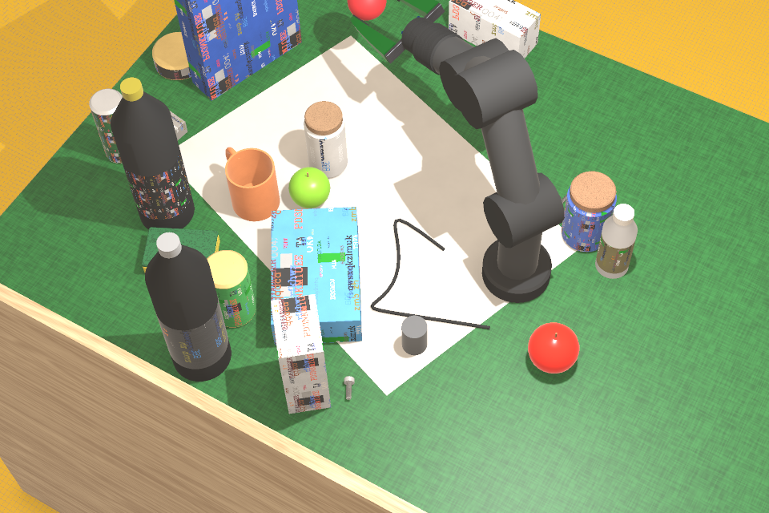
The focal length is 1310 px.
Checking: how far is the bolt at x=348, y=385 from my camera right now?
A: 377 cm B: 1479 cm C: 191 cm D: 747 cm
C: 191 cm
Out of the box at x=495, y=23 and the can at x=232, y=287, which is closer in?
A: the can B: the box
A: the can
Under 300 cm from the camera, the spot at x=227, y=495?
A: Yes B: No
A: Yes
